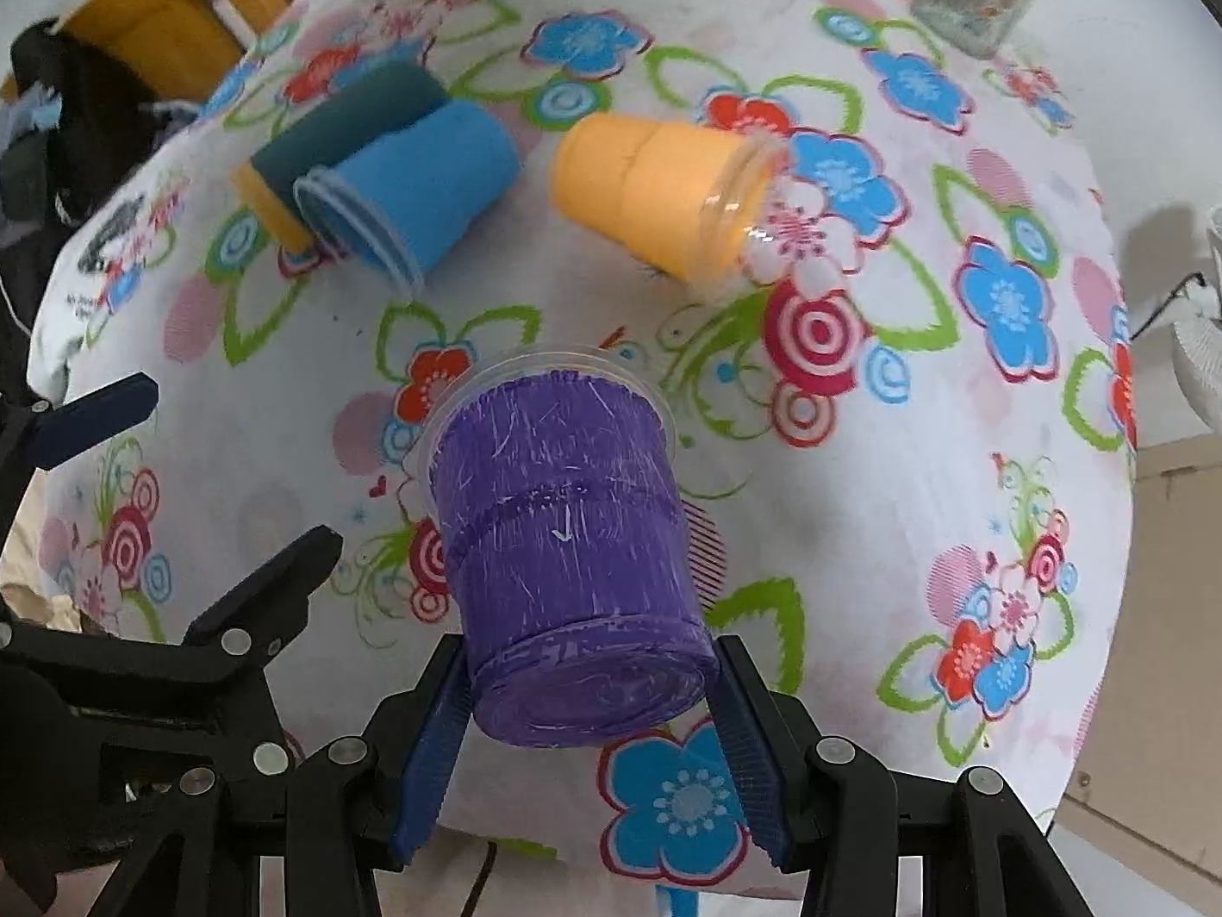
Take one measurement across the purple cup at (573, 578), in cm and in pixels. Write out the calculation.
Actual size: about 9.3 cm
Endpoints: (534, 367), (605, 745)
Size in pixels = sqrt((605 - 534)^2 + (745 - 367)^2) = 385 px
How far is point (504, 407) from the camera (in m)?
0.120
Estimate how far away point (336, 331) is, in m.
0.225
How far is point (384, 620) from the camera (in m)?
0.215
